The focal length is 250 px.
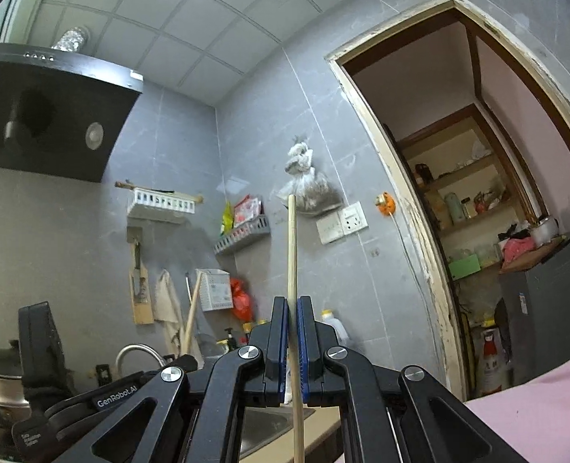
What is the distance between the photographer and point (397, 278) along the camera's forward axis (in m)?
0.66

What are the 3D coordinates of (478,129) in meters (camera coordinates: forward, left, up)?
(1.443, -1.567, 0.849)

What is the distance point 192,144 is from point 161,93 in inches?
15.73

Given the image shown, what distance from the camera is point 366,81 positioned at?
4.850 feet

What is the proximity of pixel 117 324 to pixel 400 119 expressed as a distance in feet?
7.64

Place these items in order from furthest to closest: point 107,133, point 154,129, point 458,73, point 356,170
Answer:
point 458,73
point 154,129
point 356,170
point 107,133

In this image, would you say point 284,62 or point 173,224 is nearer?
point 173,224

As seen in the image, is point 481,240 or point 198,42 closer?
point 198,42

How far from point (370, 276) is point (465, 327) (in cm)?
114.2

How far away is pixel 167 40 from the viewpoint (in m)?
0.89

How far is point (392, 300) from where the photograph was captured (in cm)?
66.2

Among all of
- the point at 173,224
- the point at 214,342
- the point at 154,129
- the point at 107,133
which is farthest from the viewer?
the point at 154,129

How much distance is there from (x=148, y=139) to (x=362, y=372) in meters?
1.22

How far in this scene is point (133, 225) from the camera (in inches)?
31.42

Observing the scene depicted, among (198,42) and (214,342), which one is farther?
(198,42)

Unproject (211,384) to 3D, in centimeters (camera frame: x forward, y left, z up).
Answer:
(6.4, 2.3, -4.7)

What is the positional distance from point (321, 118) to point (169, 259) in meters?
0.80

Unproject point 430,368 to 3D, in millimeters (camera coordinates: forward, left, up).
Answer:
(547, -417, -392)

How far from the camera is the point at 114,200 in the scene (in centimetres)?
76.7

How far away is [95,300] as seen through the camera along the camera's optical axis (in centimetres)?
59.5

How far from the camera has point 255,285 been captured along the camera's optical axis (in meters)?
1.03

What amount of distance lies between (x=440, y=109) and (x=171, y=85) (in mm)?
2022

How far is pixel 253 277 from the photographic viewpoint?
1036 millimetres
